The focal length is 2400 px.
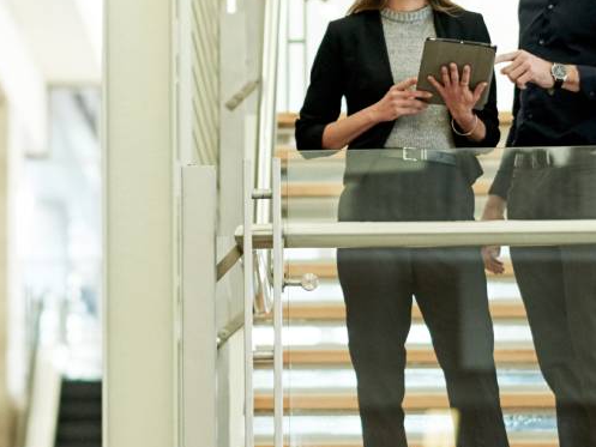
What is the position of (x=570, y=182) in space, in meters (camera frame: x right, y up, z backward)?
(0.62, 0.09, -5.51)

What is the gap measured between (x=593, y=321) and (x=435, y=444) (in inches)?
17.7

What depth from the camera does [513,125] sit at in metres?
6.13

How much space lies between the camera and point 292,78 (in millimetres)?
10981

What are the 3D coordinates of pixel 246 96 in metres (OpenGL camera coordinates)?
(-0.19, 0.46, -8.73)

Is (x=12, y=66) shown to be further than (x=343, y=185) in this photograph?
Yes

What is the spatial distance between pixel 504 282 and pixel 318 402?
50 cm

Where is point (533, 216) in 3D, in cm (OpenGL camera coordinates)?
(53, 2, -550)

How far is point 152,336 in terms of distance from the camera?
20.2 feet

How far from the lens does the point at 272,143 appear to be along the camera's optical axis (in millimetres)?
8073

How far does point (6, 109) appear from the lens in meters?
24.5

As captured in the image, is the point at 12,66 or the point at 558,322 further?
the point at 12,66

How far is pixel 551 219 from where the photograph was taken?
5.49 metres

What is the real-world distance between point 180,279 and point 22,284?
1851 centimetres

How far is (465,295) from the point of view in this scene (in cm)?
550

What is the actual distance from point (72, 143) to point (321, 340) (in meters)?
25.0

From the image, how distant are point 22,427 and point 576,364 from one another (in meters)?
17.9

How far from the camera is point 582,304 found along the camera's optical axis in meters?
5.50

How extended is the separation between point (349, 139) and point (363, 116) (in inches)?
4.3

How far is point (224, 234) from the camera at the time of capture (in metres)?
7.87
